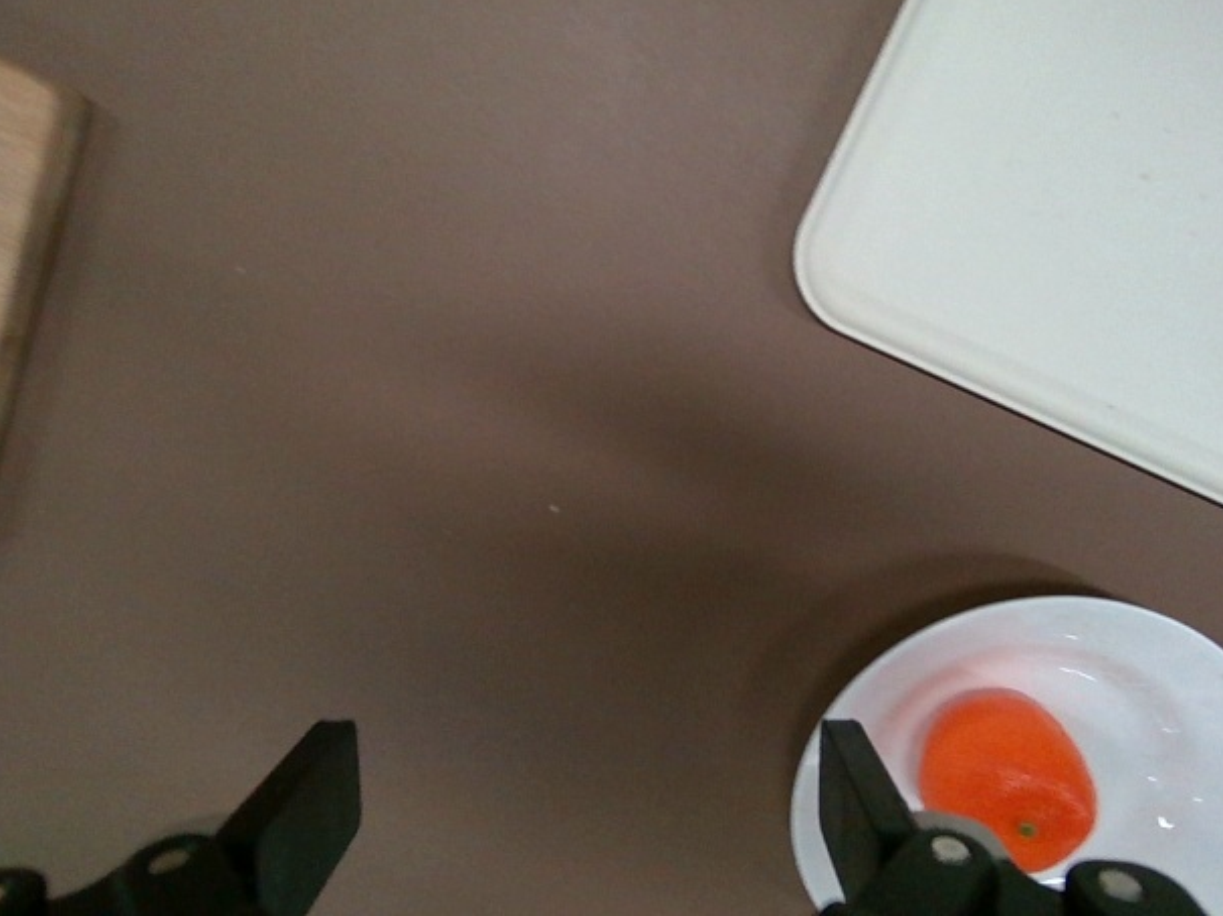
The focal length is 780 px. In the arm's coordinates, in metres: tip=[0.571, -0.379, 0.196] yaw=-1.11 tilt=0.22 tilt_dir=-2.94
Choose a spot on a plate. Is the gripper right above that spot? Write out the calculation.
Plate: pixel (1173, 729)
Where the gripper would land: (641, 445)
Gap right in the image ≈ 0.238 m
Gap up in the image ≈ -0.125 m
Image right, in the arm's axes = (cos(yaw), sin(yaw)) = (cos(-1.11), sin(-1.11)) = (0.445, -0.896)
Image up, in the arm's axes = (-sin(yaw), cos(yaw)) = (0.896, 0.445)
Move = gap right × image right + gap up × image up = 0.238 × (0.445, -0.896) + (-0.125) × (0.896, 0.445) = (-0.006, -0.269) m
Goal = tip + move = (0.571, -0.379) + (-0.006, -0.269) = (0.565, -0.648) m
Distance to move = √((-0.006)² + (-0.269)²) = 0.269 m
Lined up (within 0.02 m)? 0.269 ≥ 0.02, so no
